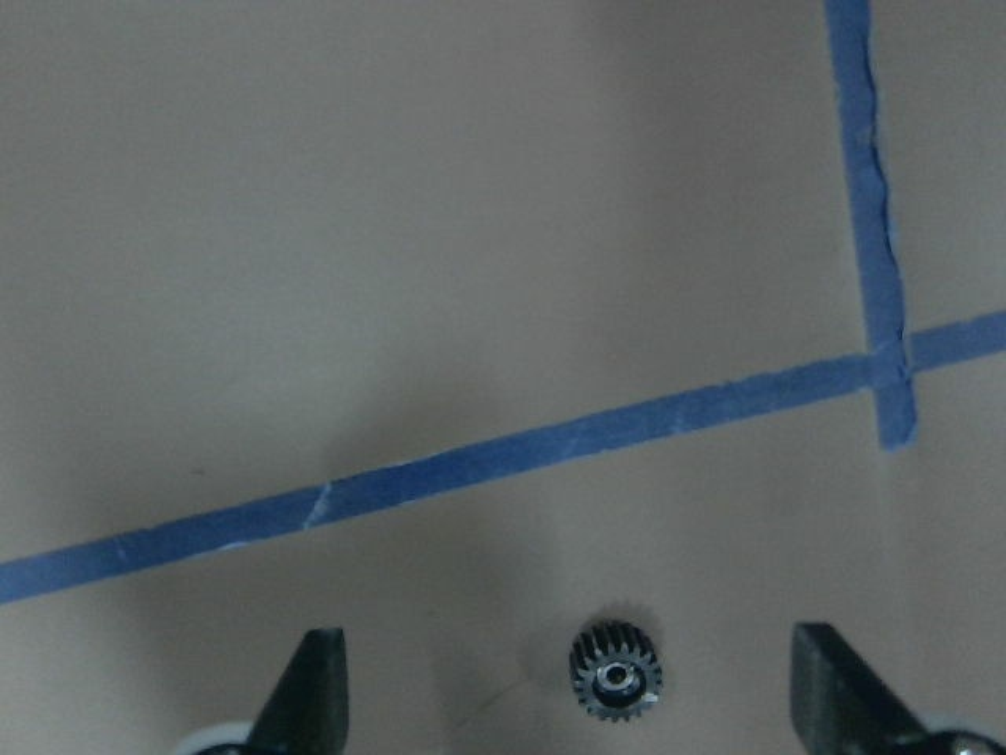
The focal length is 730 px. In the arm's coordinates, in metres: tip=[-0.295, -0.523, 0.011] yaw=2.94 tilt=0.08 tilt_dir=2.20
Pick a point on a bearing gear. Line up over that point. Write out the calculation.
Bearing gear: at (616, 672)
Spot straight below the gripper: (552, 596)
Offset right in the picture ≈ 0.015 m
Offset up in the picture ≈ -0.020 m
Picture right, in the arm's axes = (cos(yaw), sin(yaw)) = (cos(2.94), sin(2.94)) = (-0.980, 0.200)
Picture up, in the arm's axes = (-sin(yaw), cos(yaw)) = (-0.200, -0.980)
Move = offset right · picture right + offset up · picture up = 0.015 · (-0.980, 0.200) + (-0.020) · (-0.200, -0.980) = (-0.011, 0.023) m
New position = tip + move = (-0.295, -0.523) + (-0.011, 0.023) = (-0.306, -0.500) m
Distance to move = √((-0.011)² + 0.023²) = 0.025 m
Lined up before the move (within 0.02 m)? 0.025 ≥ 0.02, so no
